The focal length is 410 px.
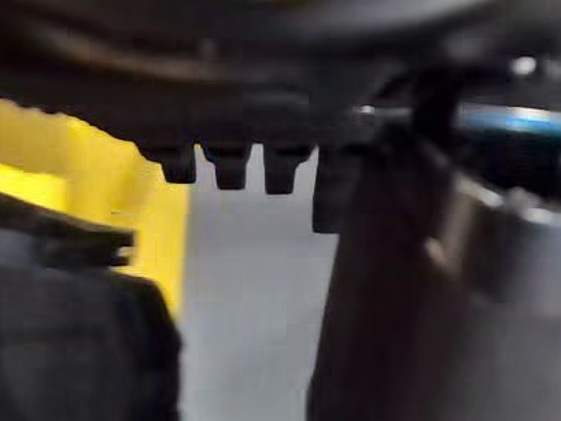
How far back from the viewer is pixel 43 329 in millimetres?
139

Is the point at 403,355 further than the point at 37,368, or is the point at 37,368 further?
the point at 37,368

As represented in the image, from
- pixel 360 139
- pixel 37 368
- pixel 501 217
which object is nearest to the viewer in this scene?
pixel 501 217

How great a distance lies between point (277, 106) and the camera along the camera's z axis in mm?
60

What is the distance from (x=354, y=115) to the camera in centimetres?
6.2

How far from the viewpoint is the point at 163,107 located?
6.1cm

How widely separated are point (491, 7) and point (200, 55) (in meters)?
0.033

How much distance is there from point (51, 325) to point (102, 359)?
0.039 metres

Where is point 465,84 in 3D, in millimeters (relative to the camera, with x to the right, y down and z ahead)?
(23, -16, 53)

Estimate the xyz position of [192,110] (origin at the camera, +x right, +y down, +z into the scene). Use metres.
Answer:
(-0.013, -0.015, 0.062)

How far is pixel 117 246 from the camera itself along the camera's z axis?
0.598 ft

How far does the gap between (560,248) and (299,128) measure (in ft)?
0.130

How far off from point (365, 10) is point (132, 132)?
46 millimetres

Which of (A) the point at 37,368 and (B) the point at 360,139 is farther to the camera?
(A) the point at 37,368

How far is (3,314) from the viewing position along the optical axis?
4.81 inches

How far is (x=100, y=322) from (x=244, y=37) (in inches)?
6.21

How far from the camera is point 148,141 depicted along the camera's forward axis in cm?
8.0

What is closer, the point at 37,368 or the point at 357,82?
the point at 357,82

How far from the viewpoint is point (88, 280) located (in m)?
0.163

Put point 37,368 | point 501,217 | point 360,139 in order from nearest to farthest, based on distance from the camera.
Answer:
point 501,217
point 360,139
point 37,368

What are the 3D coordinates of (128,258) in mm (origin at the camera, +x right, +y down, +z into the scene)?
(-73, 23, 195)

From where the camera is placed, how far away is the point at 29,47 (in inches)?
1.97
